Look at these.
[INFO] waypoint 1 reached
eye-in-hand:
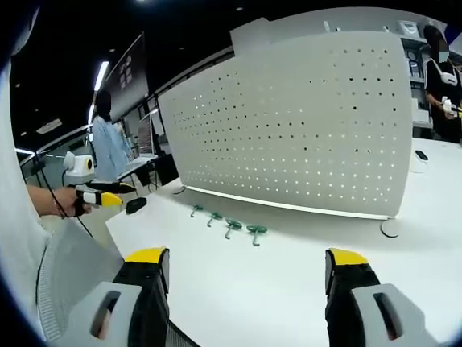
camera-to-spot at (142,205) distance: 60.0 centimetres
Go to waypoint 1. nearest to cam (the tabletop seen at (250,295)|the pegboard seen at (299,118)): the tabletop
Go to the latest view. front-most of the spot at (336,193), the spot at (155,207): the spot at (336,193)
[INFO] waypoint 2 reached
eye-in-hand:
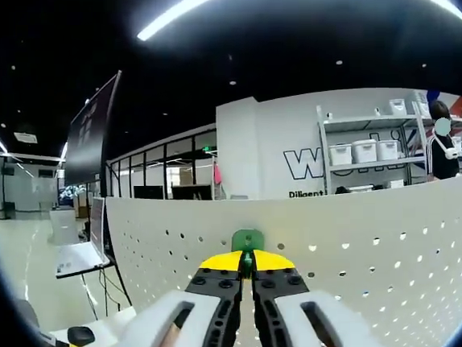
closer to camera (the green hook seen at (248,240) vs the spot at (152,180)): the green hook seen at (248,240)
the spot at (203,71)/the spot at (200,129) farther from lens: the spot at (200,129)
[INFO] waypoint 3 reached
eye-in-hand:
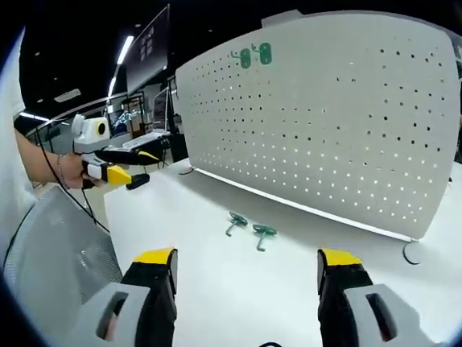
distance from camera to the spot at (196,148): 55.9 centimetres
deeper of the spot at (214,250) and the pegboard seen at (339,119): the spot at (214,250)
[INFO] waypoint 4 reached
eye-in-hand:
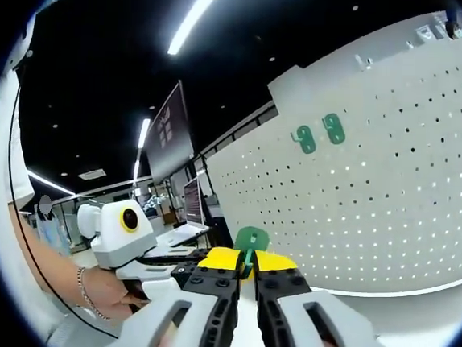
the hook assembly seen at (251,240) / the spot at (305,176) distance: 17.8 centimetres
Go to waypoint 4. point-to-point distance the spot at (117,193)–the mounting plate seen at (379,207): 668.8 centimetres
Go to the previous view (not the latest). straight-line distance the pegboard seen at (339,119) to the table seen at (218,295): 31.5 centimetres
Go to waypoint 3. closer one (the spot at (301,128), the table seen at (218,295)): the table seen at (218,295)
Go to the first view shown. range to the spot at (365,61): 16.6 centimetres
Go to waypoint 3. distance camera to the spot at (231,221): 34.0 centimetres
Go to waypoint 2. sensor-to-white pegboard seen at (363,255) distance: 8.8 centimetres
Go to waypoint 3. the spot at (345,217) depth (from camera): 26.3 centimetres
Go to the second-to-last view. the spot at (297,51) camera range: 21.5 centimetres
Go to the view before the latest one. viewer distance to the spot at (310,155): 28.0 centimetres
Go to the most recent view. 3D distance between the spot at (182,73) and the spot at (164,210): 371.0 centimetres
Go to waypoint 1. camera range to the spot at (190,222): 44.3 centimetres
